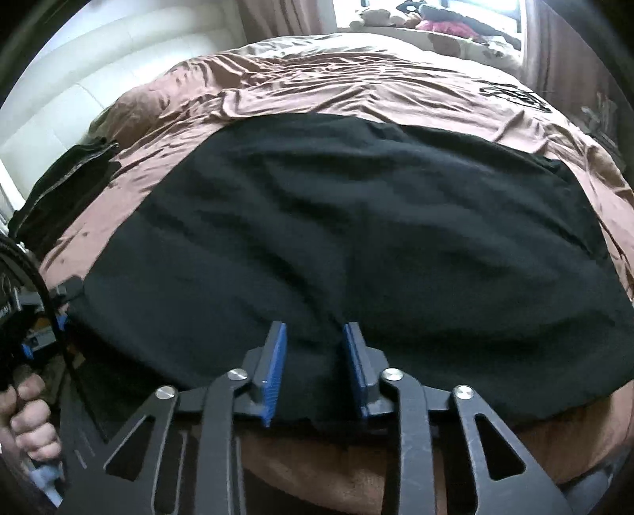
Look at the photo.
Query: What distance is the wide bed at <396, 79> from the camera at? In centimeters, please.
Result: 39.2
Query: I'd like the distance from the camera to the black pants at <356, 246>. In centimeters, please.
Result: 15.3
Query: Give the depth of the surface at <218, 395> relative to the camera. In centimeters, please.
Result: 7.0
Query: What is the depth value of the surface at <203, 423>? In centimeters, please.
Result: 5.8
Query: closest to cam between the surface at <427, 246> and the surface at <209, 197>?
Result: surface at <427, 246>
Query: Estimate the distance between the camera and the surface at <224, 334>. In centimeters, please.
Result: 13.6
